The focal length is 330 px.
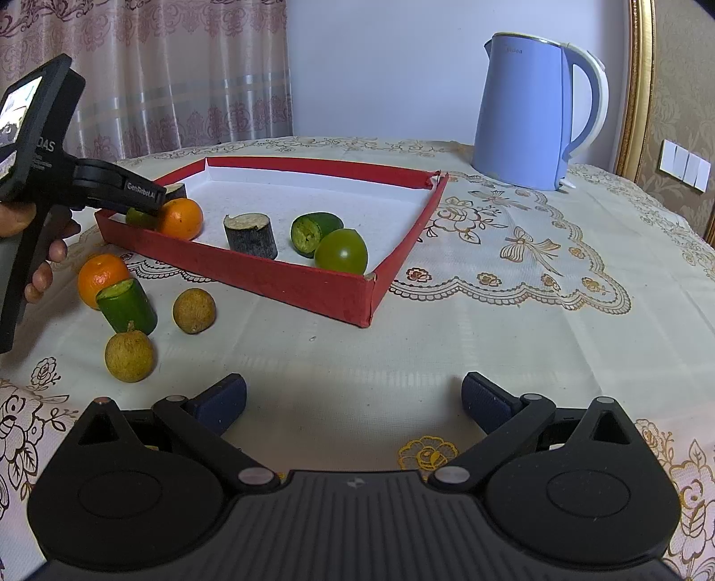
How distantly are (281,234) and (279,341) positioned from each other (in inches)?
4.96

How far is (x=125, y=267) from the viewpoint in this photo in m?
0.207

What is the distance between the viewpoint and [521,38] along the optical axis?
30.4 cm

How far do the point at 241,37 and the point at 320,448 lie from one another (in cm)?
135.7

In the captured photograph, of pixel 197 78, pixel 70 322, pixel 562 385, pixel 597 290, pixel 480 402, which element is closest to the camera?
pixel 480 402

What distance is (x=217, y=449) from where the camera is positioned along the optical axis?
6.4 centimetres

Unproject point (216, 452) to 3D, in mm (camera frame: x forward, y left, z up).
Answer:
(63, 30, -33)

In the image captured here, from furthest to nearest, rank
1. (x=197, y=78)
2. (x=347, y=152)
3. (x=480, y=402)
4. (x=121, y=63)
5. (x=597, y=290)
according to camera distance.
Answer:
(x=197, y=78), (x=121, y=63), (x=347, y=152), (x=597, y=290), (x=480, y=402)

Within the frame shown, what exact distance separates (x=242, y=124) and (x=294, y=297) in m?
1.205

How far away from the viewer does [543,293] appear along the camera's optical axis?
21.6 cm

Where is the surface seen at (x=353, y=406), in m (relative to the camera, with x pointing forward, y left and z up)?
(0.149, 0.000, -0.049)

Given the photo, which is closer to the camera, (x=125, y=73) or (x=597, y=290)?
(x=597, y=290)

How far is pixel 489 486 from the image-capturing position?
2.01 inches

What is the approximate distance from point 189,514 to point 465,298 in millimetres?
200

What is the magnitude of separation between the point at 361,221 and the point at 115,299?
0.686 ft

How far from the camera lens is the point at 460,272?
23.7 cm

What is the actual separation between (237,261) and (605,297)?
0.896 feet

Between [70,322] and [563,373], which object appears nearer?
[563,373]

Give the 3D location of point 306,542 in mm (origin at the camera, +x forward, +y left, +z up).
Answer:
(41, 7, -37)

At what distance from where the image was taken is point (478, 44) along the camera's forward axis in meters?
0.754

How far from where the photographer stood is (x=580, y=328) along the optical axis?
18.6 cm

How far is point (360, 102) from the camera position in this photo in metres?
1.064

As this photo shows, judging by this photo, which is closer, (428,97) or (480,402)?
(480,402)
